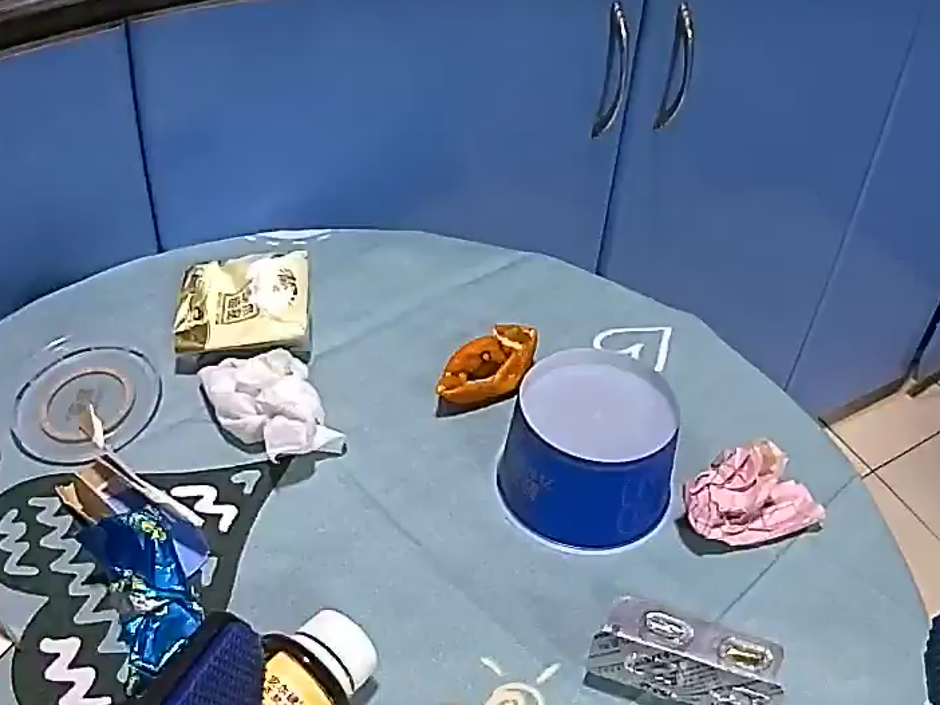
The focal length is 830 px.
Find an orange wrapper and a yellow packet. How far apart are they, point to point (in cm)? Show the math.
Orange wrapper: pixel (484, 366), depth ≈ 42.2 cm
Yellow packet: pixel (247, 302), depth ≈ 40.5 cm
Gap in the image plane ≈ 13.0 cm
Depth gap = 42.2 - 40.5 = 1.7 cm
Straight-line distance = √(gap in the image plane² + depth gap²) = √(13.0² + 1.7²) = 13.1 cm
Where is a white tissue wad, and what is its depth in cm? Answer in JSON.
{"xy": [267, 402], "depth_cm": 35.4}
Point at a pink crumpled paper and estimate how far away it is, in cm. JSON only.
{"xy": [749, 500], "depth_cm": 36.4}
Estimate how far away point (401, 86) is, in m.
0.51
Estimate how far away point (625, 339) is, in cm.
46.9
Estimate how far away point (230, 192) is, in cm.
49.1
